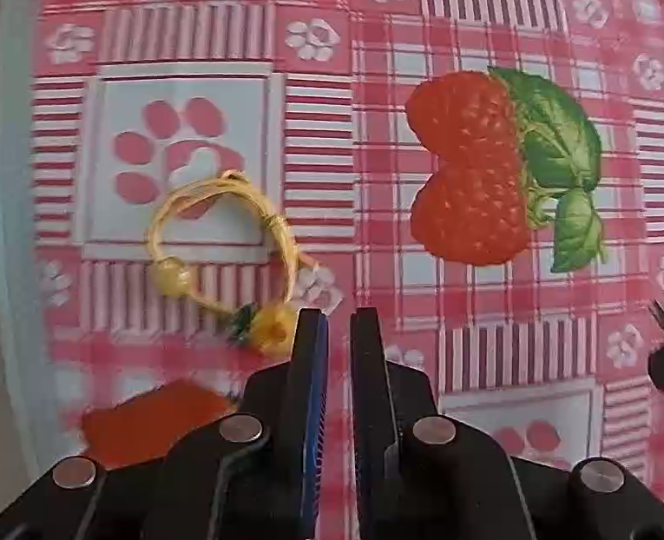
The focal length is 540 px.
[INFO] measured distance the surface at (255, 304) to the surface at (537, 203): 11.4cm
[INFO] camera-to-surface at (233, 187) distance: 18.4cm
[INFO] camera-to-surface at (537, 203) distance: 19.8cm
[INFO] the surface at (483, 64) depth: 19.8cm
